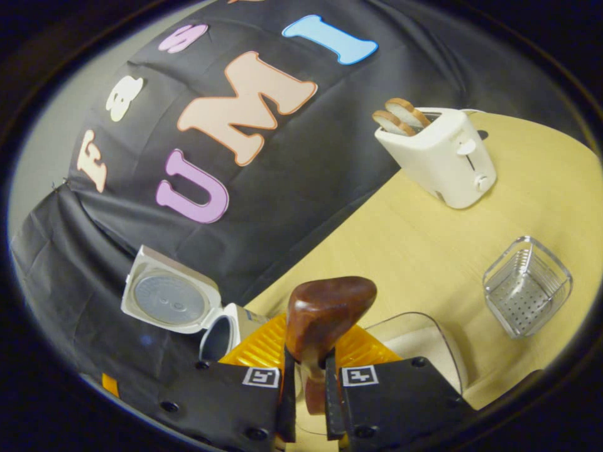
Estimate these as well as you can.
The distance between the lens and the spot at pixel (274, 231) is 0.748 metres.
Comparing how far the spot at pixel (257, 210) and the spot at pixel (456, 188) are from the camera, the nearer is the spot at pixel (456, 188).
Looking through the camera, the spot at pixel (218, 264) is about 0.776 metres away.
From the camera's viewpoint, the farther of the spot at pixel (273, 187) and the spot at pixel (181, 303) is the spot at pixel (273, 187).
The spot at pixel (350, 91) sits 0.473 metres from the camera.
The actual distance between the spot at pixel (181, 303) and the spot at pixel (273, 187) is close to 0.488 metres.
